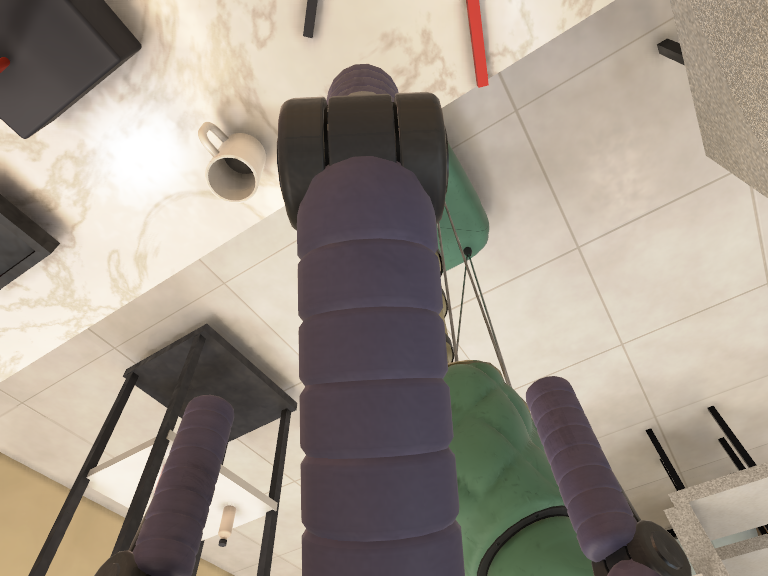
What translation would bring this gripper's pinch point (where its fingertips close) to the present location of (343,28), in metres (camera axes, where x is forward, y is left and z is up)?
(0.515, 0.050, 0.346)

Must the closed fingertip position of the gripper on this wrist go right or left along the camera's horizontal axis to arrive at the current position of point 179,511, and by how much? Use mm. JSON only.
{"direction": "left", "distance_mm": 46}

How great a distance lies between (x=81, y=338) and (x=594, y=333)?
7.008 ft

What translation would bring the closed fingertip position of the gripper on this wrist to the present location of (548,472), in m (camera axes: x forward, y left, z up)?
(0.533, -0.222, -0.237)

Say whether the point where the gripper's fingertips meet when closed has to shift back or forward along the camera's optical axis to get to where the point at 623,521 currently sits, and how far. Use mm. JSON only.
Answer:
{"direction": "back", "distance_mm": 22}

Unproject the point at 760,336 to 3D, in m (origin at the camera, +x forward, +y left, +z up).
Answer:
(2.193, -1.657, -0.213)

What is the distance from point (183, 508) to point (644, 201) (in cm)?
194.3

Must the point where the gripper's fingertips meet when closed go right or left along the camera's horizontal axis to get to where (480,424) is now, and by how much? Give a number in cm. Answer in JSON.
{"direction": "right", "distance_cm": 13.4}

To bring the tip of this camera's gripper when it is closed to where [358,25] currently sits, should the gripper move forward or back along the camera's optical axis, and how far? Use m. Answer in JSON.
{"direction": "forward", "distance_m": 0.513}

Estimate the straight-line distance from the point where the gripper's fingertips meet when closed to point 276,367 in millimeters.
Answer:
2123

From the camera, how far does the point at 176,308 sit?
1956 mm

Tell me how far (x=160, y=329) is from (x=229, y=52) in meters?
1.60

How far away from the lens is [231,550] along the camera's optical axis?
3121 mm

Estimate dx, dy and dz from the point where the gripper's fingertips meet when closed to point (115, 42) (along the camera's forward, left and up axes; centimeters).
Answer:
(45.9, 31.7, 30.1)

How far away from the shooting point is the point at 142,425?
236.7 centimetres

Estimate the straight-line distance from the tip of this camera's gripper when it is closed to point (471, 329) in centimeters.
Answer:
200.1

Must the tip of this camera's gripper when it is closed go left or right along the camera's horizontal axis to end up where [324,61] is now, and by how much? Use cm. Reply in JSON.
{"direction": "left", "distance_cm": 7.8}

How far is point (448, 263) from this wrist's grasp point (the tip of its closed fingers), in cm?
152.8

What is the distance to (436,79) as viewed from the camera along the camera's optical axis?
69.0 cm

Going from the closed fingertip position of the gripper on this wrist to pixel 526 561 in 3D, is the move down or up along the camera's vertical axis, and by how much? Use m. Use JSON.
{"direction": "down", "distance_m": 0.313}
